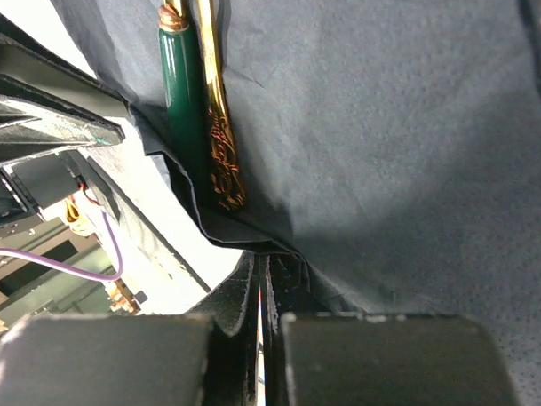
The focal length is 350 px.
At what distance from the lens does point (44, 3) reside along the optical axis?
19.4 centimetres

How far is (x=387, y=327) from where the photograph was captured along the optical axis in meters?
0.03

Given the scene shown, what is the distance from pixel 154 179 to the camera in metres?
0.23

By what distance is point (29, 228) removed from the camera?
39.5cm

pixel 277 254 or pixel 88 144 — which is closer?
pixel 277 254

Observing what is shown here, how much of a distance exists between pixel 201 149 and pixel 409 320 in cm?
10.7

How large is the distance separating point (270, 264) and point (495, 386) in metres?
0.09

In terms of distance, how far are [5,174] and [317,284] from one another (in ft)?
1.32

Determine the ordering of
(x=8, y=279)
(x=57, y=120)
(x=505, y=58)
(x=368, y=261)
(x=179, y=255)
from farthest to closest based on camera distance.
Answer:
(x=8, y=279) → (x=179, y=255) → (x=57, y=120) → (x=368, y=261) → (x=505, y=58)

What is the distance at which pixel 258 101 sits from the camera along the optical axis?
9.5cm

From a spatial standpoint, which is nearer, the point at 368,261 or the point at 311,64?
the point at 311,64

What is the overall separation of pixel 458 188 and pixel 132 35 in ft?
0.41

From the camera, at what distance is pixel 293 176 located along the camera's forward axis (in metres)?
0.10

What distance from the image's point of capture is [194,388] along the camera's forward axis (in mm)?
31

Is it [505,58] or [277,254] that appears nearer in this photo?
[505,58]

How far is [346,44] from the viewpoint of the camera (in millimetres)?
67

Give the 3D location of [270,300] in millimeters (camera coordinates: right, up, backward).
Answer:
(0, -24, -86)

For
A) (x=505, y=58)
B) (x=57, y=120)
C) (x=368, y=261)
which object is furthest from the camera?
(x=57, y=120)

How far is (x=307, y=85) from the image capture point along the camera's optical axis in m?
0.08

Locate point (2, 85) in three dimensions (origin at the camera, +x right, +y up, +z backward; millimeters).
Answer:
(-112, 49, -141)

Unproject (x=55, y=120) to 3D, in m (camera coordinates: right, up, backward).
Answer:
(-0.094, 0.036, -0.149)

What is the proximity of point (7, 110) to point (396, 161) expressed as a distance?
0.507 ft

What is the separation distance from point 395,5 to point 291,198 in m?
0.06
